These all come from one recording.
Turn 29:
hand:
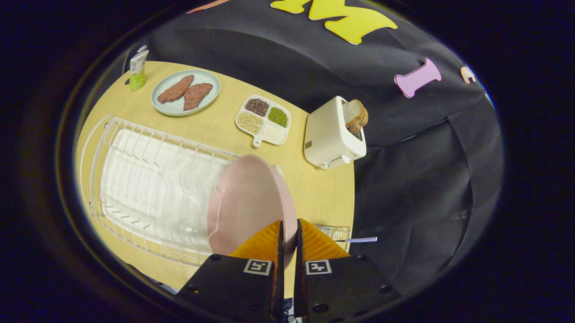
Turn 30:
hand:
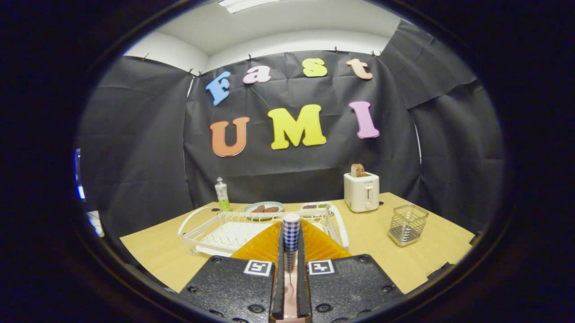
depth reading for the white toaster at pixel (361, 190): 20.5 in.
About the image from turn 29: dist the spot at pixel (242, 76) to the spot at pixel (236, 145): 14.2 in.
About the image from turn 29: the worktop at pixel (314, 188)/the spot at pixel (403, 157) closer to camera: The worktop at pixel (314, 188).
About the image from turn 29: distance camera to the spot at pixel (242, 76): 17.5 in.
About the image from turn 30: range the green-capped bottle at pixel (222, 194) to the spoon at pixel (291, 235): 24.3 in.
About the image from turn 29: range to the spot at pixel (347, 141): 14.0 in.
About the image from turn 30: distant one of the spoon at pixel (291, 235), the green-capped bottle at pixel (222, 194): The green-capped bottle.
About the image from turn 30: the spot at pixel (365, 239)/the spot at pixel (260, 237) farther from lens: The spot at pixel (365, 239).
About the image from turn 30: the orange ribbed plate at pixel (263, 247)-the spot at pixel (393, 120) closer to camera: The orange ribbed plate at pixel (263, 247).
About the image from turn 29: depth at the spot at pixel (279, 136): 17.5 in.
